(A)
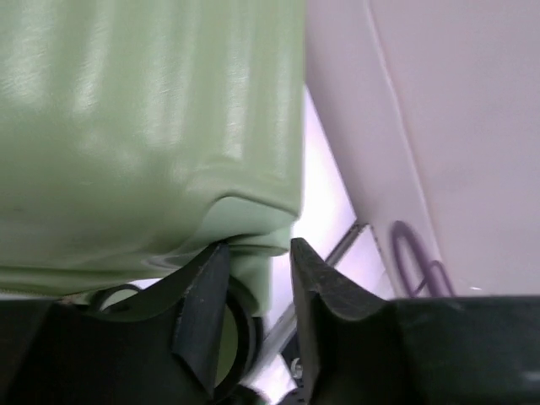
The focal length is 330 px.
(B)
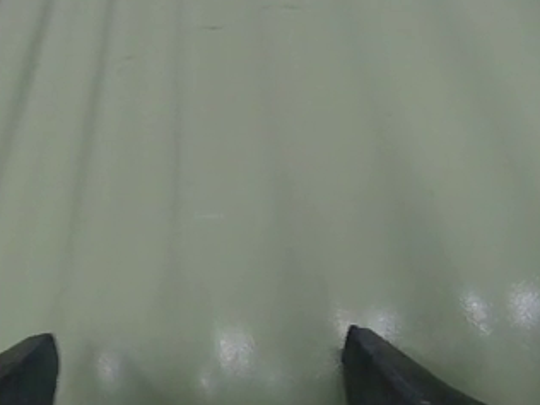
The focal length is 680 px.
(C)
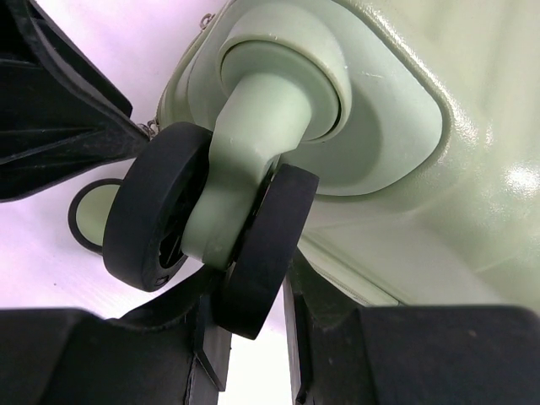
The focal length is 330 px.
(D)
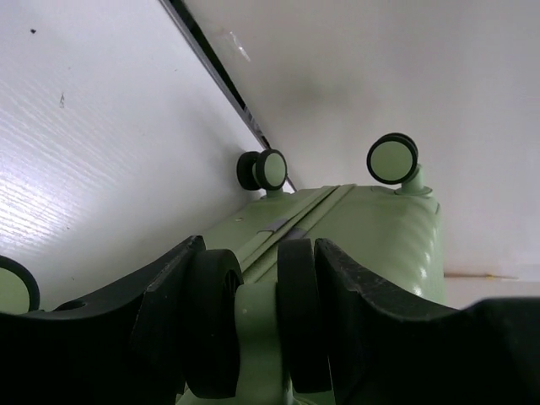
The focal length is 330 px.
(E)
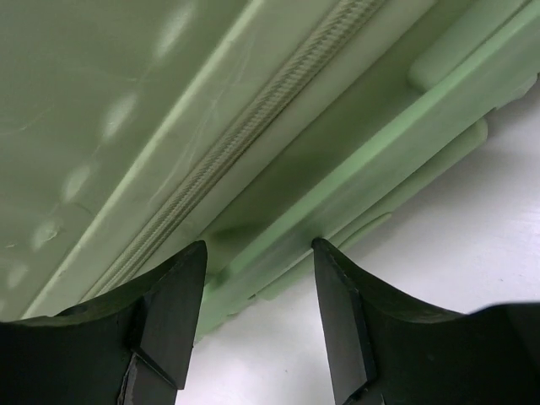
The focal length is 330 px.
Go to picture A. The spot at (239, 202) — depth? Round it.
0.14 m

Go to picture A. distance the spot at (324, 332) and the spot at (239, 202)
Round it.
0.08 m

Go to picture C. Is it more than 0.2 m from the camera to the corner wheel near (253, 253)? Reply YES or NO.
NO

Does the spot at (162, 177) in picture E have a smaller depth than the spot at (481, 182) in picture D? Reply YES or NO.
YES

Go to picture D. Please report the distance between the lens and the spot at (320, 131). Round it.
0.51 m

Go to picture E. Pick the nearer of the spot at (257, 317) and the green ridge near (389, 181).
The green ridge near (389, 181)

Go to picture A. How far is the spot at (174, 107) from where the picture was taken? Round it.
0.13 m

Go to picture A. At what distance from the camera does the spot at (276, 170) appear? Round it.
0.16 m

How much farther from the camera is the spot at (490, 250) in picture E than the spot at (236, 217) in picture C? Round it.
0.05 m

